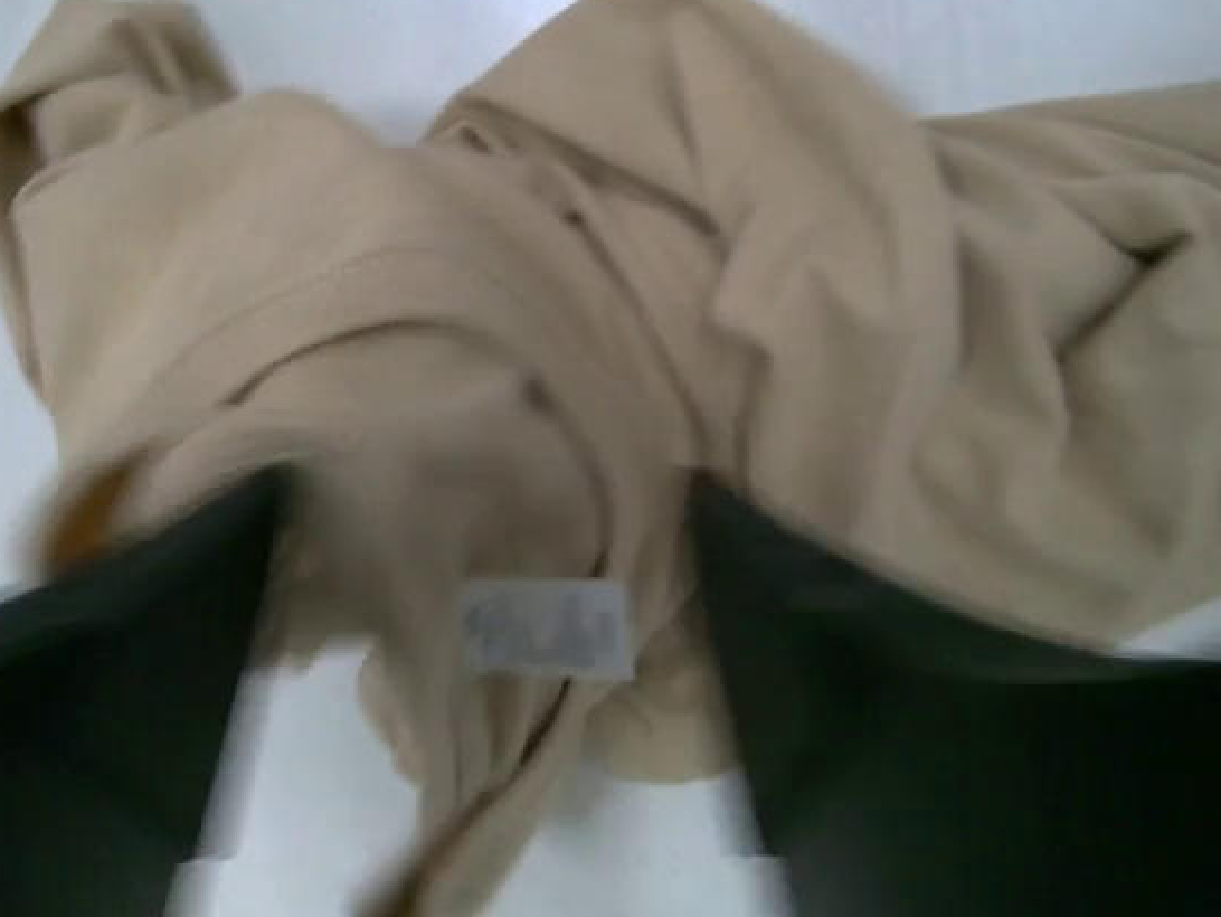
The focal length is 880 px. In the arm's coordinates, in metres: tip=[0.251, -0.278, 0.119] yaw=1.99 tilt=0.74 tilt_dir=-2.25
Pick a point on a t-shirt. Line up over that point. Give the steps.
T-shirt: at (461, 291)
Spot straight below the gripper: (533, 444)
Offset right in the image ≈ -0.014 m
Offset up in the image ≈ 0.029 m
Image right, in the arm's axes = (cos(yaw), sin(yaw)) = (cos(1.99), sin(1.99)) = (-0.407, 0.913)
Image up, in the arm's axes = (-sin(yaw), cos(yaw)) = (-0.913, -0.407)
Move = offset right * image right + offset up * image up = -0.014 * (-0.407, 0.913) + 0.029 * (-0.913, -0.407) = (-0.021, -0.025) m
Target = tip + move = (0.251, -0.278) + (-0.021, -0.025) = (0.230, -0.303) m
Length of the move = sqrt((-0.021)^2 + (-0.025)^2) = 0.033 m
Lined up to begin with (within 0.02 m)? 0.033 >= 0.02, so no
